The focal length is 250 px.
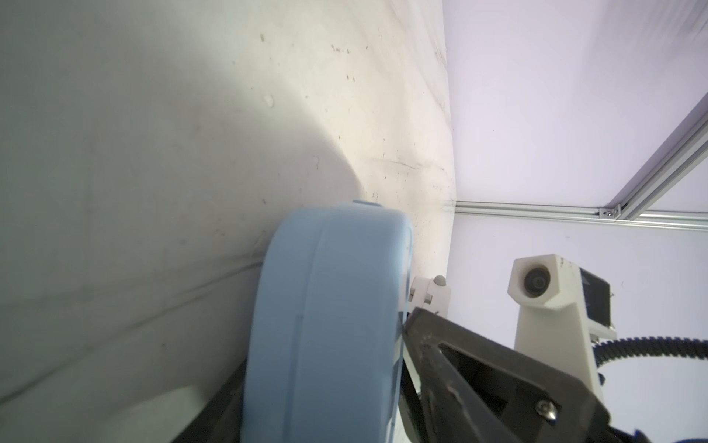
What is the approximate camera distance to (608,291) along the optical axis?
0.16 meters

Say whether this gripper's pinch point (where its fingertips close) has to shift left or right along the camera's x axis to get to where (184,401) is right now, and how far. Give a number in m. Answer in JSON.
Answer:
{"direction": "left", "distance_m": 0.047}

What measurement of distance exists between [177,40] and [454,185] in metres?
0.70

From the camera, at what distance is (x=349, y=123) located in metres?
0.14

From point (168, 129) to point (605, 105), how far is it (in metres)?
0.63

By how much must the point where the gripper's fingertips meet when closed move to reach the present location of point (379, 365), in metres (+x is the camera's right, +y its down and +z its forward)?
(0.008, -0.015, -0.031)

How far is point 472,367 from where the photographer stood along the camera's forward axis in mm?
134

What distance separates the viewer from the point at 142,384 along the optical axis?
62 mm

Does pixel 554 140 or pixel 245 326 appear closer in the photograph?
pixel 245 326

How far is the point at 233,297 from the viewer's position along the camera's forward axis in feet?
0.28

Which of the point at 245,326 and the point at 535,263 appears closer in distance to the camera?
the point at 245,326

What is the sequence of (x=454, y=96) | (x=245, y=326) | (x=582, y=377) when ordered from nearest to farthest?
(x=245, y=326)
(x=582, y=377)
(x=454, y=96)

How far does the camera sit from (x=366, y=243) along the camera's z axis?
7.2 centimetres

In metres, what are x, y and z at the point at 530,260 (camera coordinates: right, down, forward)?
(0.127, 0.028, 0.174)

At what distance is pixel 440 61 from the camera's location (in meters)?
0.37

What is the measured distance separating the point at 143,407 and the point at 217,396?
1.7 cm

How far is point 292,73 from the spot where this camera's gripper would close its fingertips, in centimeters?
10.7

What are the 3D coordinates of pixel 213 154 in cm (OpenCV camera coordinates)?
(-4.0, -1.7, 7.3)

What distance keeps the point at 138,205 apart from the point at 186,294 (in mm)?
26

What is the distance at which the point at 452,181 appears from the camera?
62.4cm

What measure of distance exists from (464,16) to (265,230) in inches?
17.33

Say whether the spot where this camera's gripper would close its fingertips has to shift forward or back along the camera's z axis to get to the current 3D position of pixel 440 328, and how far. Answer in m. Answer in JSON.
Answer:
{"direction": "forward", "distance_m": 0.020}

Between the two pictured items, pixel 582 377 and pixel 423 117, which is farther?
pixel 423 117

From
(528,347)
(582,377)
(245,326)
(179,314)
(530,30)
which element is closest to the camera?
(179,314)

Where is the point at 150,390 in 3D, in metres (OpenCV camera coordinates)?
(-0.051, 0.042, 0.064)

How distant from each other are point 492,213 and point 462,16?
54.2cm

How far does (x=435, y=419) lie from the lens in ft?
0.28
